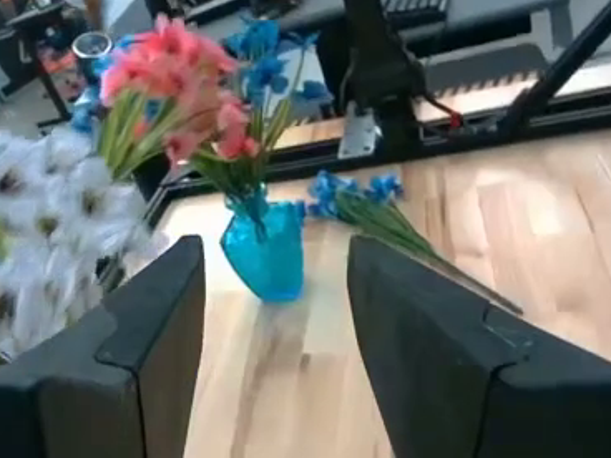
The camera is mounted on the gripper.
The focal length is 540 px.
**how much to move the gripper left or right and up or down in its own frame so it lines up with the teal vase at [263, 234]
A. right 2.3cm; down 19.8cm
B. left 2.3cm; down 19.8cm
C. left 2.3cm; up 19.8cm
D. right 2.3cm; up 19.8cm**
A

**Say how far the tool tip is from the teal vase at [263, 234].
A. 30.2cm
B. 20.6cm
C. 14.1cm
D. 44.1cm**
D

